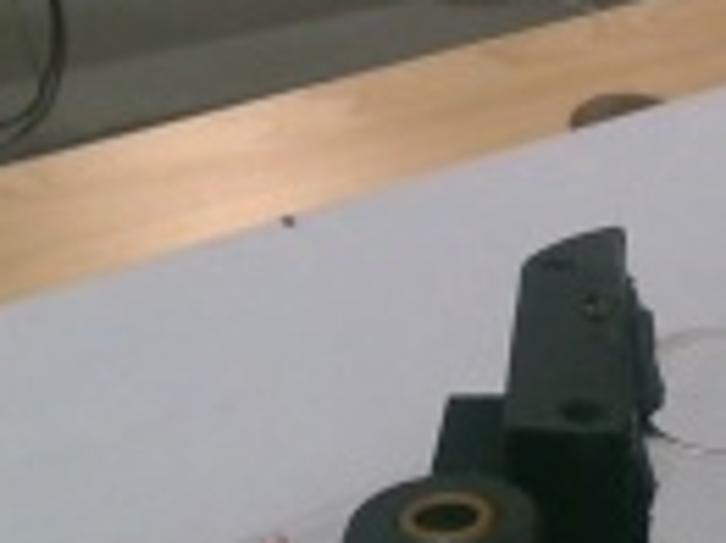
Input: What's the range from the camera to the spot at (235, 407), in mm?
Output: 348mm
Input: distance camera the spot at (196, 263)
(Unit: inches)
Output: 15.6in
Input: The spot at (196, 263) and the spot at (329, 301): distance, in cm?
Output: 4.7cm
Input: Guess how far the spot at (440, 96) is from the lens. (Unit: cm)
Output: 49.7cm
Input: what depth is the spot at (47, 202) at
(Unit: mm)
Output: 459mm
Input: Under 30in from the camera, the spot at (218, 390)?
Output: yes
